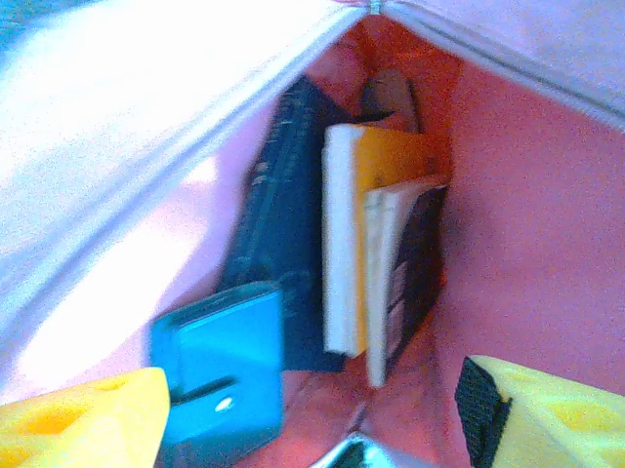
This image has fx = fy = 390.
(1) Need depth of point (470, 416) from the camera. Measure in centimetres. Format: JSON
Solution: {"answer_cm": 9}
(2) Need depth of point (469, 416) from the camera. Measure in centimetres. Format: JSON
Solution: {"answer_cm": 9}
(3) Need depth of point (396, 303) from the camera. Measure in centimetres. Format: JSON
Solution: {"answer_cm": 26}
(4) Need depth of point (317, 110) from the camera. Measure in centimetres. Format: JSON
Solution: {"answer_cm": 26}
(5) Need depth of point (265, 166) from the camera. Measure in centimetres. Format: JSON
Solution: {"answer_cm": 23}
